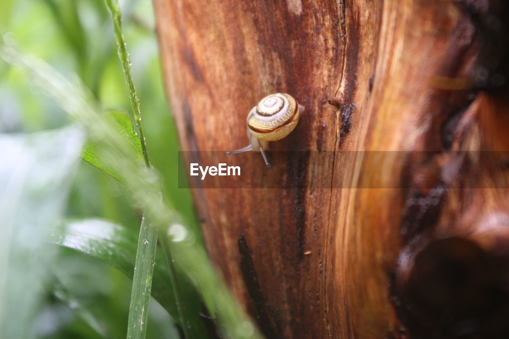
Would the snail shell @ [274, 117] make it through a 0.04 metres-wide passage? Yes
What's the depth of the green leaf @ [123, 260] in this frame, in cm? 14.5 centimetres
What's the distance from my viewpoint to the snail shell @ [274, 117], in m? 0.136 metres
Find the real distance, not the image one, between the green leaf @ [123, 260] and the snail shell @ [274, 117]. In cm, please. 7.3 centimetres
